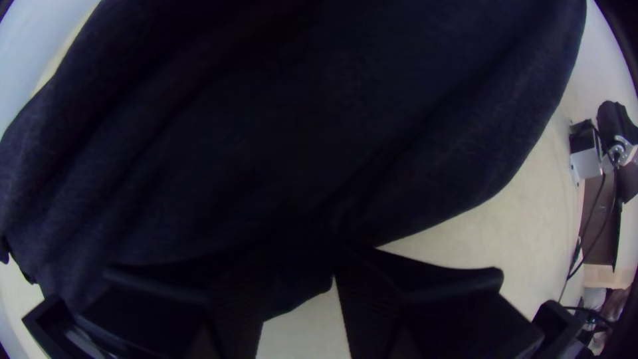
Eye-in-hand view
1. What's the depth of the point at (x=476, y=237) in this frame? [cm]
12.3 cm.
2. How far does the point at (x=470, y=212) lie from the point of view of this shot? [cm]
12.4 cm.
3. From the point at (x=310, y=302), how far is the point at (x=495, y=206)? [cm]
14.8 cm.
4. From this vantage point, how far off is the point at (x=475, y=256)? [cm]
12.1 cm.
5. I'd like the distance from the camera to the point at (x=310, y=302). [cm]
11.3 cm.
6. Camera distance of the point at (x=274, y=350)? [cm]
10.8 cm.
